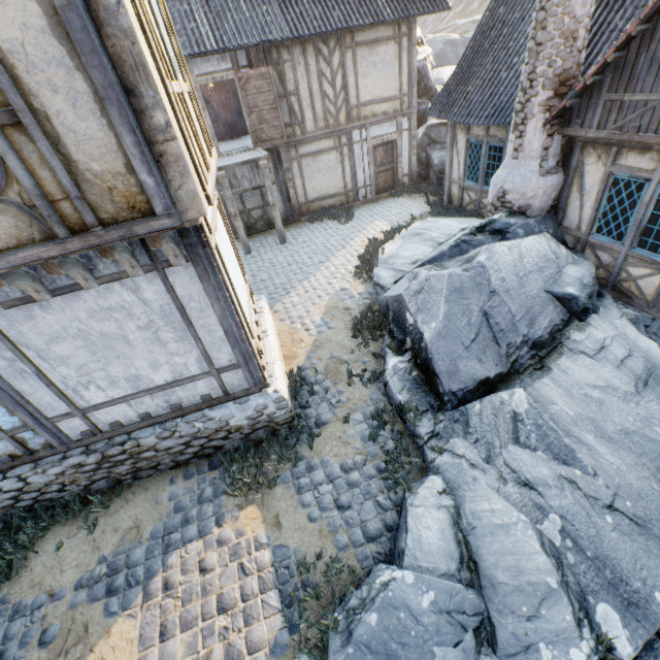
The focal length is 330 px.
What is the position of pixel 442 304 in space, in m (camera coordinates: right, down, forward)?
(2.05, -0.46, 5.98)

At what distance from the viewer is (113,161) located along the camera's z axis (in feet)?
9.00

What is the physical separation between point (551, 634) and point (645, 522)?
1.82 meters

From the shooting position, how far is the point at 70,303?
12.8ft

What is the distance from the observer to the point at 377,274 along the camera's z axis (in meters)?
8.95

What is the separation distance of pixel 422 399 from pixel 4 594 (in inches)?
264

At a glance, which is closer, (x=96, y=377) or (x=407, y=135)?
(x=96, y=377)

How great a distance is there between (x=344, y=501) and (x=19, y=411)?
4.68 meters

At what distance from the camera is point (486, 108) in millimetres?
9266

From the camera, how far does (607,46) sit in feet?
22.8

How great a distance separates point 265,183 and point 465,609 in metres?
11.6

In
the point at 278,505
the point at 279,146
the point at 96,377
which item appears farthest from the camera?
the point at 279,146

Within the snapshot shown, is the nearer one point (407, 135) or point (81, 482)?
point (81, 482)

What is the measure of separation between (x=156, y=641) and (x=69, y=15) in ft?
19.9

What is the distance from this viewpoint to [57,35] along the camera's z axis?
2.27 meters

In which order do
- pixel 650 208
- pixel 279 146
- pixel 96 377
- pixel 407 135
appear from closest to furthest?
pixel 96 377 < pixel 650 208 < pixel 279 146 < pixel 407 135

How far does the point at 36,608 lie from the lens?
4383 millimetres

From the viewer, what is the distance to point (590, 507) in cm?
401

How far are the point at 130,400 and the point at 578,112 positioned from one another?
9.69 metres

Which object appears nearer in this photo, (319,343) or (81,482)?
(81,482)

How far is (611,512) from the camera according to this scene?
3961mm

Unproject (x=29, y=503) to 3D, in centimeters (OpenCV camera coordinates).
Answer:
(-483, 279, 530)

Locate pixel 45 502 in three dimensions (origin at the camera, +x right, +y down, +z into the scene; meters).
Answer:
(-4.63, 2.82, 5.38)
